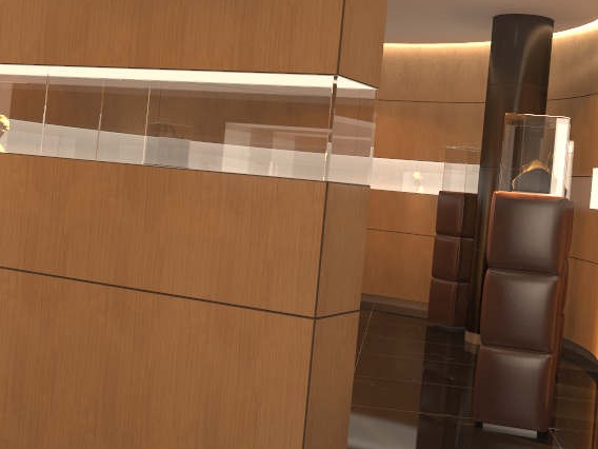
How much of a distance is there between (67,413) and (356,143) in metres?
1.70

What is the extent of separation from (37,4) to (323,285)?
186cm

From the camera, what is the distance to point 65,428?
13.4 feet

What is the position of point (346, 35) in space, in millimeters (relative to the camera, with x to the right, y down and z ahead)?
(182, -718, 3513)

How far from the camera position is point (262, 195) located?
3635mm

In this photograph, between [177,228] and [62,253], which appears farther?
[62,253]

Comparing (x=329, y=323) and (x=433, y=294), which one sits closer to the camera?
(x=329, y=323)

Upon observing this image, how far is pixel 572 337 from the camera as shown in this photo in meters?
9.37

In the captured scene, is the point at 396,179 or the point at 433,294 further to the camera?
the point at 396,179

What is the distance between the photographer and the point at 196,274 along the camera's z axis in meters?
3.78

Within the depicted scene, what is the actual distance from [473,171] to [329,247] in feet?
22.6

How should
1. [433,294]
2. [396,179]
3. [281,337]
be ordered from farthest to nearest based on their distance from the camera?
[396,179]
[433,294]
[281,337]

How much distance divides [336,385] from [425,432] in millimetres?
2152

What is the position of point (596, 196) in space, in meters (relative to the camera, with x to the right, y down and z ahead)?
(2.90, -0.27, 9.00)

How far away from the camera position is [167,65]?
385cm

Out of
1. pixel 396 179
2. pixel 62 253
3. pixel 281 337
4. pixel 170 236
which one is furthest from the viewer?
pixel 396 179

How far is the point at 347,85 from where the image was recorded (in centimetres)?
358

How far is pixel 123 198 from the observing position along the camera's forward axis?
3947mm

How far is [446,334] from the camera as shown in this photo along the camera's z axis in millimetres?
9804

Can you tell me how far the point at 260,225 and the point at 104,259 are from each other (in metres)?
0.77

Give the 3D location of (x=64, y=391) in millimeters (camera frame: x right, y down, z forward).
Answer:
(-1004, 713, 4084)

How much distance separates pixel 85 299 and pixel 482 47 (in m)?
8.10

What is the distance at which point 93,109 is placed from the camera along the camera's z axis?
4.03m
